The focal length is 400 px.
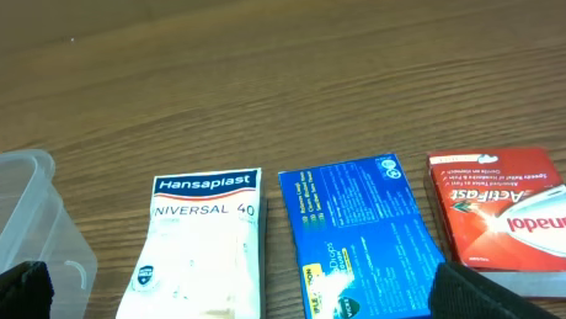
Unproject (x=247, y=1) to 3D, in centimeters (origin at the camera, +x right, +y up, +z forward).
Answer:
(-5.1, 22.7, 56.1)

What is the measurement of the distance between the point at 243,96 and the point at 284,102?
4.6cm

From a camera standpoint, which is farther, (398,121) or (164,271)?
(398,121)

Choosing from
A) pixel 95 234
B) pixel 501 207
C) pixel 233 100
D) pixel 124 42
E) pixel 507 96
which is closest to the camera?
pixel 501 207

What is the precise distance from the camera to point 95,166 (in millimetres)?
351

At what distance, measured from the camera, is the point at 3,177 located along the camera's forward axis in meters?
0.224

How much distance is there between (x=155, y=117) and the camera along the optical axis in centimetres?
39.3

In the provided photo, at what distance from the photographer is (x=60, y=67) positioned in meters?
0.502

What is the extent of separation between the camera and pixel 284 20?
509 mm

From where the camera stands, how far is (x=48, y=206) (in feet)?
0.675

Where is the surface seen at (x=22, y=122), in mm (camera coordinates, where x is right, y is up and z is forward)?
(-295, 41, 419)

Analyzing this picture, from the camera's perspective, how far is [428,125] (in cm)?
34.1

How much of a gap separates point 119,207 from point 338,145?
0.186 meters

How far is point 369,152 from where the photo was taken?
326mm

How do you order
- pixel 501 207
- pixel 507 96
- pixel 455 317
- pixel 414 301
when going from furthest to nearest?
pixel 507 96, pixel 501 207, pixel 414 301, pixel 455 317

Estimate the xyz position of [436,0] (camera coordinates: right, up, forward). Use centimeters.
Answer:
(18.2, 19.1, 49.2)

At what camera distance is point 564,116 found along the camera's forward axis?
0.330 metres

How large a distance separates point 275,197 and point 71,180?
187 millimetres

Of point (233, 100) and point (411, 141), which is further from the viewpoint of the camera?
point (233, 100)

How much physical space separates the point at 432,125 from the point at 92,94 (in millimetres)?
361

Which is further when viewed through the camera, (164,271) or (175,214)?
(175,214)

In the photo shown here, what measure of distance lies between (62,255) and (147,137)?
0.553 ft

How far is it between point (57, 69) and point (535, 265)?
0.540 m
